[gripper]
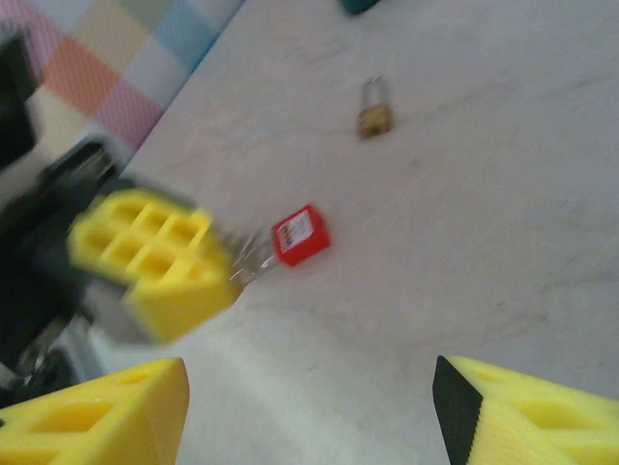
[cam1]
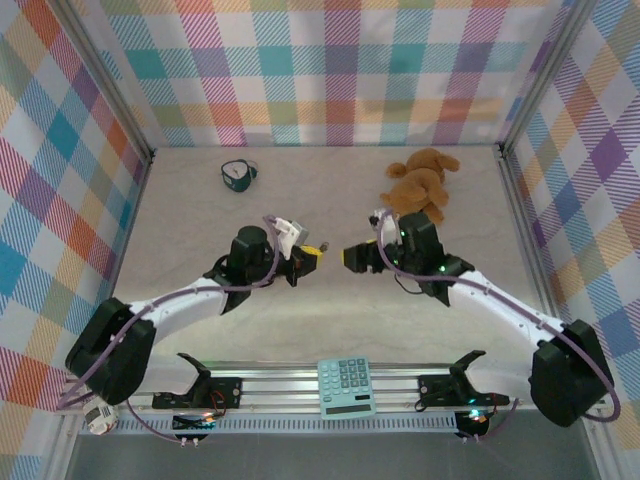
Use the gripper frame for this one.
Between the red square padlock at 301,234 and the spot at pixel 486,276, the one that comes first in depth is the spot at pixel 486,276.
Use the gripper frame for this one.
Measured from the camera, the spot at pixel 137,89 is 25.7 in away.
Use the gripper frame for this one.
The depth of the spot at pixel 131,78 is 25.2 in.
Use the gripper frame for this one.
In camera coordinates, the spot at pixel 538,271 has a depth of 9.1 in.
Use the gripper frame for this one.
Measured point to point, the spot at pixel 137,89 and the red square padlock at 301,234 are 19.7 in apart.
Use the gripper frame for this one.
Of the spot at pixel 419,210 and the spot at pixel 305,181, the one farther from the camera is the spot at pixel 305,181.
